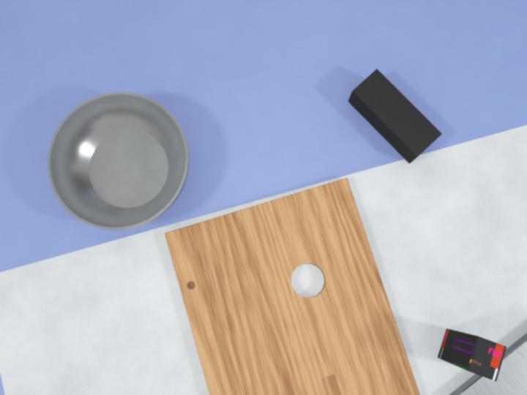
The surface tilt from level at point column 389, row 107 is 0 degrees.
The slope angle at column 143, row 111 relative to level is 55 degrees.
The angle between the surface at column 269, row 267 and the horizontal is 0 degrees.
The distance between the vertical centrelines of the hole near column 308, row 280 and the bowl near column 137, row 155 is 0.147 m.
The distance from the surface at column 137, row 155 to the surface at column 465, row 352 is 0.249 m.
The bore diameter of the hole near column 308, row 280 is 0.023 m.
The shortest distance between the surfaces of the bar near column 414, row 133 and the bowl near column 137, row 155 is 0.117 m.
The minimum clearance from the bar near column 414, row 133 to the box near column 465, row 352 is 0.115 m.
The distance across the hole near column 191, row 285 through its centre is 0.005 m.
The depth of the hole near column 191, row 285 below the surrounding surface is 0.006 m.
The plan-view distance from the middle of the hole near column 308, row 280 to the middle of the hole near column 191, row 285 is 0.079 m.
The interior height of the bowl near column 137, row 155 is 0.028 m.
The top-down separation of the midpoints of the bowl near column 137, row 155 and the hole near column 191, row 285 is 0.093 m.
